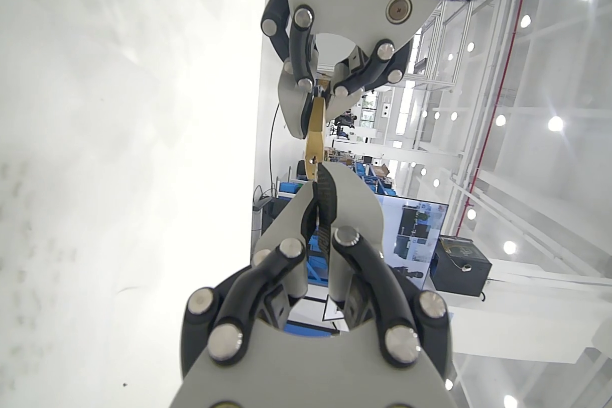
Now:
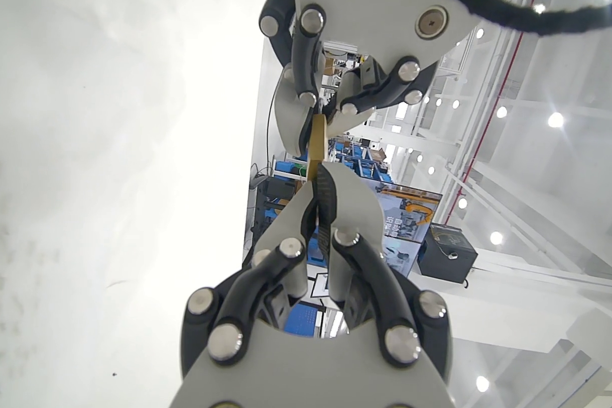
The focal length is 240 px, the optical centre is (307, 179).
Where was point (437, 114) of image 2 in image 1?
[436, 127]
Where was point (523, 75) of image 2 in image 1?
[518, 83]
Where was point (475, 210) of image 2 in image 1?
[485, 220]
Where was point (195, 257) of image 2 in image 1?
[203, 269]
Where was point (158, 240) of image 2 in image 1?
[167, 248]
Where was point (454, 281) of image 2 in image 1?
[470, 295]
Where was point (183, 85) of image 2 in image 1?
[189, 99]
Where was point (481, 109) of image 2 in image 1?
[479, 119]
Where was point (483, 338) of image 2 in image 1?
[506, 354]
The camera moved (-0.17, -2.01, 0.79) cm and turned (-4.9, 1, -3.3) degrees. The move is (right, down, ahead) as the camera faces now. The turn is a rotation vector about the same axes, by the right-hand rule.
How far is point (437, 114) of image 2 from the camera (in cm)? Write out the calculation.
Same point in image 1: (436, 127)
Lens distortion: small
Corrected for the turn = (436, 127) rotated by (4.9, -1, 3.3) degrees = (437, 113)
Disparity in y = 113 - 114 = -1 px, too small to triangulate
Estimated depth ≈ 636.0 cm
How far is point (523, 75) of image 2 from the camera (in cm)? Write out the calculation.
Same point in image 1: (518, 83)
Lens distortion: too large to triangulate
Estimated depth ≈ 456.2 cm
